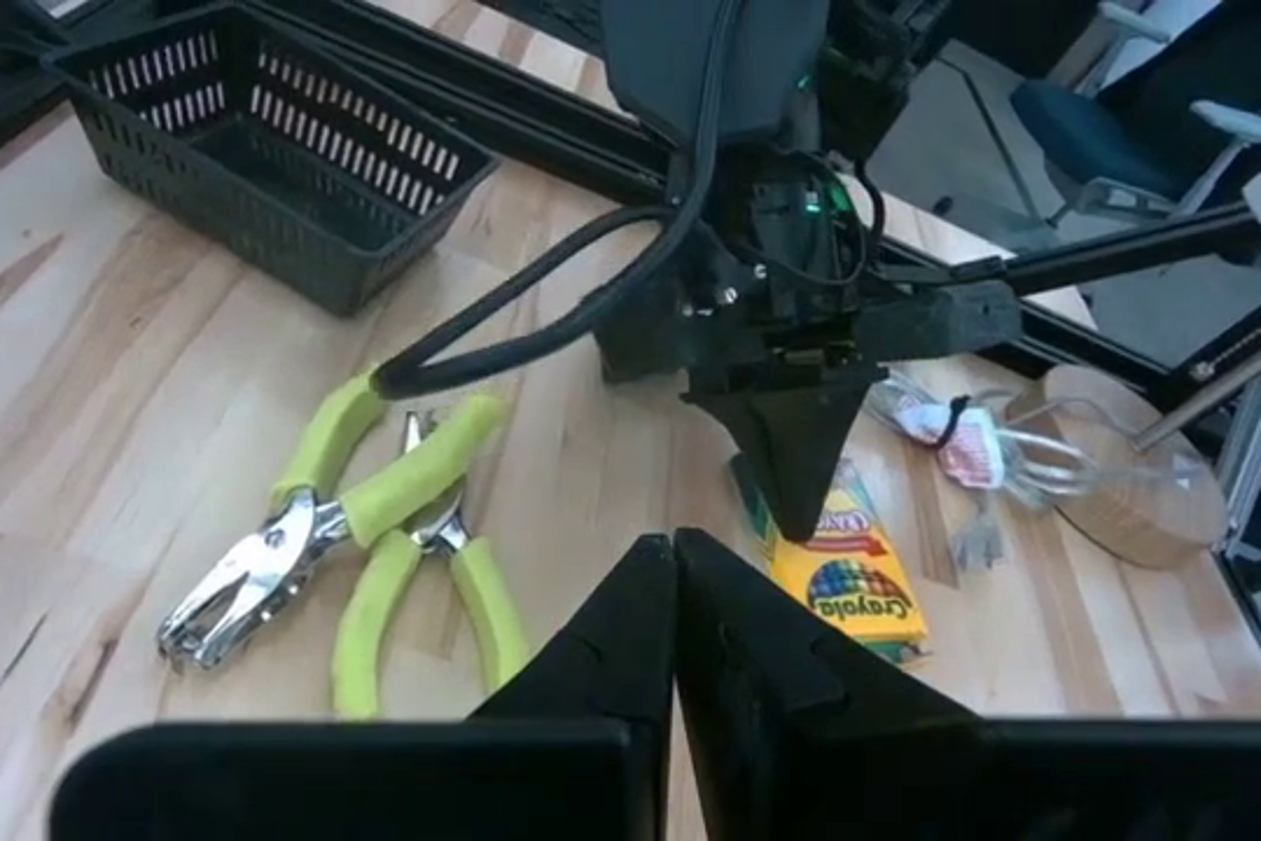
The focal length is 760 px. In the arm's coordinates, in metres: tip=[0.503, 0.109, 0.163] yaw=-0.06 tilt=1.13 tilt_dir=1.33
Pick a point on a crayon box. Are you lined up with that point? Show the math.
Crayon box: pixel (855, 573)
Where the gripper would land if it went straight down: below the image
Gap right in the image ≈ 0.169 m
Gap up in the image ≈ 0.126 m
Image right, in the arm's axes = (cos(yaw), sin(yaw)) = (cos(-0.06), sin(-0.06)) = (0.998, -0.060)
Image up, in the arm's axes = (-sin(yaw), cos(yaw)) = (0.060, 0.998)
Move = gap right × image right + gap up × image up = 0.169 × (0.998, -0.060) + 0.126 × (0.060, 0.998) = (0.176, 0.116) m
Target = tip + move = (0.503, 0.109) + (0.176, 0.116) = (0.679, 0.225) m
Distance to move = √(0.176² + 0.116²) = 0.211 m
Lined up (within 0.02 m)? 0.211 ≥ 0.02, so no
